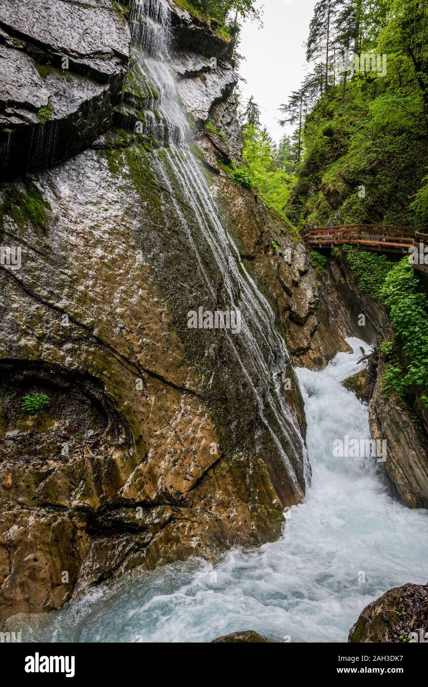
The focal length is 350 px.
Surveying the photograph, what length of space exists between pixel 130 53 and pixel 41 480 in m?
11.0

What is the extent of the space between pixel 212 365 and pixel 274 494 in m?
3.17

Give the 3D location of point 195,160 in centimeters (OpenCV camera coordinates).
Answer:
(-62, -613, 1164)

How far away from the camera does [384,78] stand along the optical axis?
745 inches

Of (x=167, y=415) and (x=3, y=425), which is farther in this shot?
(x=167, y=415)

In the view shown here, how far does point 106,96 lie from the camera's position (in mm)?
8359

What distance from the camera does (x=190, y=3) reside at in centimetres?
1384

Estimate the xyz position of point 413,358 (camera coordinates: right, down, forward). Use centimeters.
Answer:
(531, 39, 923)

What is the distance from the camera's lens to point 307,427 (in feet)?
35.9

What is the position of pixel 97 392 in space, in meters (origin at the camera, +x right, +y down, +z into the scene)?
(-2.05, 0.86, 6.12)

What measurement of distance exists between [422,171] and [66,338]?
57.0ft

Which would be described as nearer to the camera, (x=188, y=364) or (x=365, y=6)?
(x=188, y=364)

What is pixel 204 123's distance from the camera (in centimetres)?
1296

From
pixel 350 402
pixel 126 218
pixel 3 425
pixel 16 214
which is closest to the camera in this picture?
pixel 3 425

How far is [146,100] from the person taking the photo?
10.2 meters

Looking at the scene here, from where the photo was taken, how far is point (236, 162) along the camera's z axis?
1441 cm

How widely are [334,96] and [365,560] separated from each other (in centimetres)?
3021

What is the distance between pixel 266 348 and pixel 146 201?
198 inches

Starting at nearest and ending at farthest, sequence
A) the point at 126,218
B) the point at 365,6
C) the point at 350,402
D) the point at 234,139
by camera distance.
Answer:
the point at 126,218
the point at 350,402
the point at 234,139
the point at 365,6

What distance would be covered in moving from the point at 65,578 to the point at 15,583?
26.2 inches

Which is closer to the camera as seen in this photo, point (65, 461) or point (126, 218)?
point (65, 461)

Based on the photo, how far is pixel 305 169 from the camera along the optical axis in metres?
23.3

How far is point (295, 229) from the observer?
1711cm
